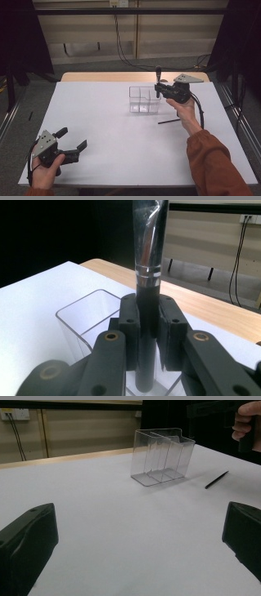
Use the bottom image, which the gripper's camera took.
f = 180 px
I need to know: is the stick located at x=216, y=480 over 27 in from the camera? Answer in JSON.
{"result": false}
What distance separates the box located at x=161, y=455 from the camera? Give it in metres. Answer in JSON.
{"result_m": 0.343}
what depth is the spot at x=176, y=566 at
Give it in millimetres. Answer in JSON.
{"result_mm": 208}
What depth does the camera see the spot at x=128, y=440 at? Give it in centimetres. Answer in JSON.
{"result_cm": 181.0}
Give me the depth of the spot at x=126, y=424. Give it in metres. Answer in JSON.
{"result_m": 1.703}
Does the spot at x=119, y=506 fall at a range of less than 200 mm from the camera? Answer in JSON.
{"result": false}
